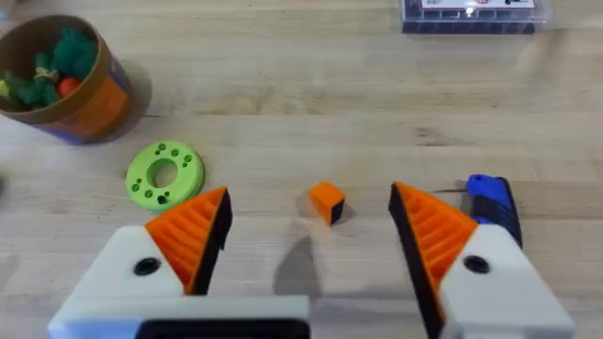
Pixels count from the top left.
Question: What distance is the surface at column 422, row 20 from the camera at? Measure in mm. Tell me briefly.
Answer: Approximately 474 mm.

Question: From where this photo was taken, how far away is the blue screwdriver near column 490, row 197? Measure in mm. Tell me briefly.
Answer: Somewhere near 377 mm.

Question: Depth estimate for the bucket near column 94, row 104, please. Measure in mm. Tell me briefly.
Answer: Close to 407 mm.

Question: I need to know which is nearer the camera, the bright green disc near column 162, row 174 or the surface at column 384, row 34. Answer in a sentence.
Answer: The bright green disc near column 162, row 174 sits closer.

Question: Tell me the distance from the viewpoint to the surface at column 493, row 96. Measure in mm. Answer in a sentence.
Answer: I'd estimate 459 mm.

